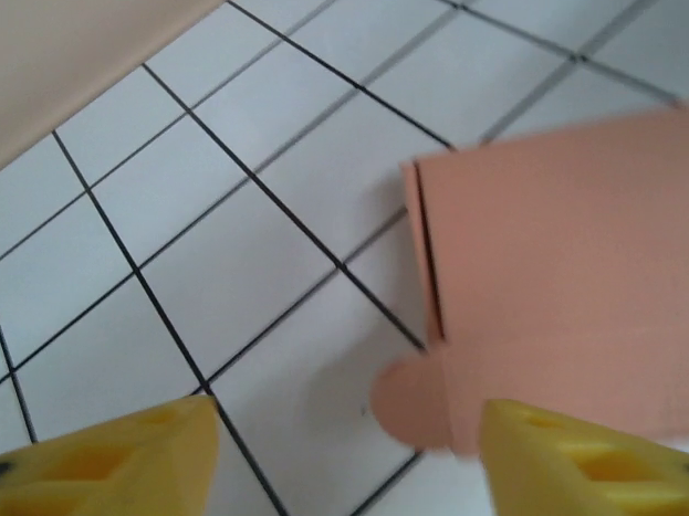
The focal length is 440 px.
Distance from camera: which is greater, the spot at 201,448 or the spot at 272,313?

the spot at 272,313

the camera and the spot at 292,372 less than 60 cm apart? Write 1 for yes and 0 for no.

1

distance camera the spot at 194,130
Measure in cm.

33.7 cm

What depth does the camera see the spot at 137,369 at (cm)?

25.3 cm

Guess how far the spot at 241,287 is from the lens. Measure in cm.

26.1 cm

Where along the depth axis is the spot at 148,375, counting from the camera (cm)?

25.0 cm

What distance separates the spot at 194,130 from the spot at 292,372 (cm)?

21.2 cm

